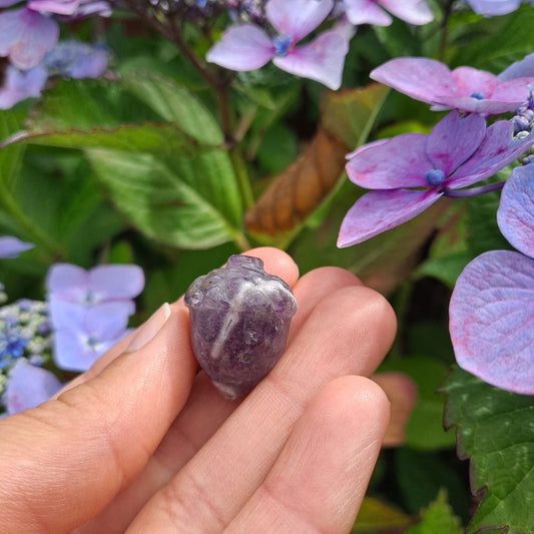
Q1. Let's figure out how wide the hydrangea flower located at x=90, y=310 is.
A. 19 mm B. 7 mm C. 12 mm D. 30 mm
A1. D.

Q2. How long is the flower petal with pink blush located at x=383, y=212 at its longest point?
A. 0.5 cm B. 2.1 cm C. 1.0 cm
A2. B.

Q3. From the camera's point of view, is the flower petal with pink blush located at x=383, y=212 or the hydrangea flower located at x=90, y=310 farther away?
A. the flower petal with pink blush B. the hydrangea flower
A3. B.

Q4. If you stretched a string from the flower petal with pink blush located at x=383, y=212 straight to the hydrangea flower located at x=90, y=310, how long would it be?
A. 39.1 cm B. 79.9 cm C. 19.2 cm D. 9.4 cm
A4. D.

